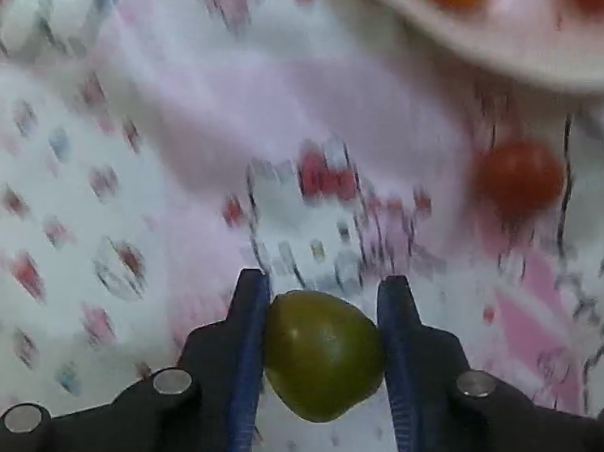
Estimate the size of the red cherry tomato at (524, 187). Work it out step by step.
Real span ≈ 2.9 cm
Endpoints: (501, 142), (537, 213)
Span in pixels = √((537 − 501)² + (213 − 142)²) = 80 px
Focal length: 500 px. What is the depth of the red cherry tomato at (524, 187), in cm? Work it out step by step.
Distance from the camera = focal length × real span / span in pixels = 500 × 2.9 / 80 = 18.1 cm
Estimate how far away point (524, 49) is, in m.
0.193
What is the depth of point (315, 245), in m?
0.173
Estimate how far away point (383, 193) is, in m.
0.183
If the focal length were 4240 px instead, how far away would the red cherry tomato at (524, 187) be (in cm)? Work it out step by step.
Distance from the camera = focal length × real span / span in pixels = 4240 × 2.9 / 80 = 153.7 cm
